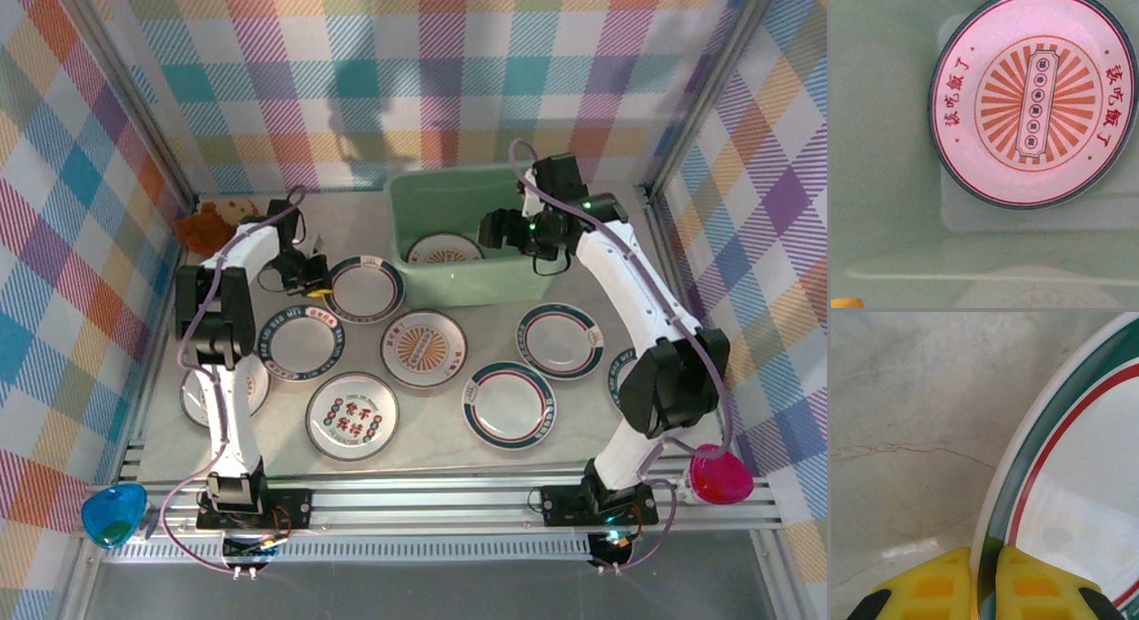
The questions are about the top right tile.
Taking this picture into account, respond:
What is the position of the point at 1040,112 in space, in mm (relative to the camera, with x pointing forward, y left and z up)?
(315, -44, 32)

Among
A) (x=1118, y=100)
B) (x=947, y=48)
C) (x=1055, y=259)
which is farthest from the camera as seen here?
(x=947, y=48)

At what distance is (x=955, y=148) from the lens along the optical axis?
1.113 ft

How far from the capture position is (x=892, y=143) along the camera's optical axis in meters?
0.317

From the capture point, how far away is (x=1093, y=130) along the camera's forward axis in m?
0.291

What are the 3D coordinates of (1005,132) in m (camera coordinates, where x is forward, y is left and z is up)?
(0.327, -0.018, 0.018)

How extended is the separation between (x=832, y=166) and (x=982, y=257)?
0.115 m

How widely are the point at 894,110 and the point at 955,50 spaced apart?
0.077 metres

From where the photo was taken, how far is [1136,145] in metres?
0.287

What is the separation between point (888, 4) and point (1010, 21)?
0.094 m

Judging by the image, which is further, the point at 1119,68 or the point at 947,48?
the point at 947,48

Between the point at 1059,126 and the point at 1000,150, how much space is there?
0.053 meters

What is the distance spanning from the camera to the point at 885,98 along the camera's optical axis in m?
0.312

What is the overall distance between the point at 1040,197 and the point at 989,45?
0.134 meters

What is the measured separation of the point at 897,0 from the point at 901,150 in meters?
0.114

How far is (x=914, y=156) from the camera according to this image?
0.338m

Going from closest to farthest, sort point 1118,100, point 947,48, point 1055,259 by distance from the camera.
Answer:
point 1055,259 → point 1118,100 → point 947,48

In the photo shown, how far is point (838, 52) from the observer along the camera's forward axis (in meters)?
0.276

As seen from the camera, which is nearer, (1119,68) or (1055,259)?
(1055,259)

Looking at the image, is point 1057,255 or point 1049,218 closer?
point 1057,255

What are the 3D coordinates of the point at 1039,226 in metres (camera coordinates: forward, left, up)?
(0.317, -0.044, -0.059)

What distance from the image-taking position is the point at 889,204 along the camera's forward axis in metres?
0.311

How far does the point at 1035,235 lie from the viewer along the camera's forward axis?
31.3 centimetres
